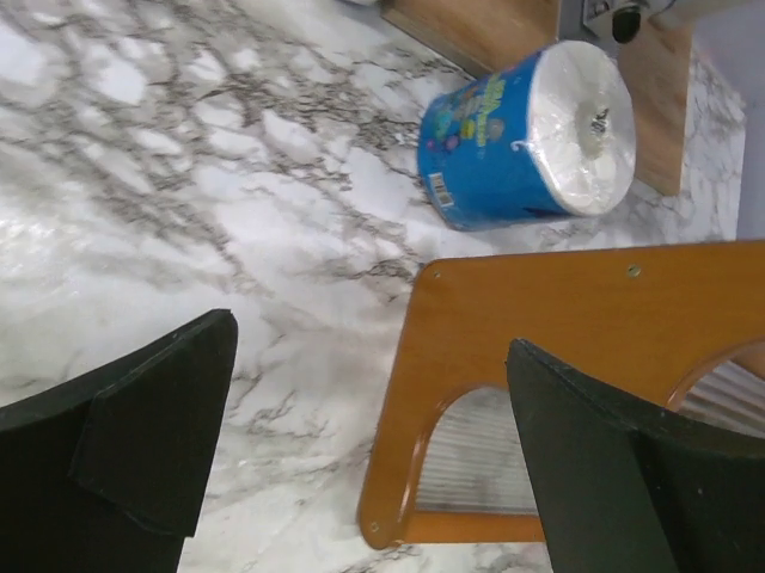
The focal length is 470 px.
The blue-wrapped cylindrical paper towel roll near <532, 142> has a width of 9 cm.
The overall length of the blue-wrapped cylindrical paper towel roll near <532, 142> works out to 14 cm.
The vector from the wooden board near <484, 36> to the blue-wrapped cylindrical paper towel roll near <532, 142> has a length of 15 cm.
From where the picture was taken, the wooden board near <484, 36> is about 36 cm away.
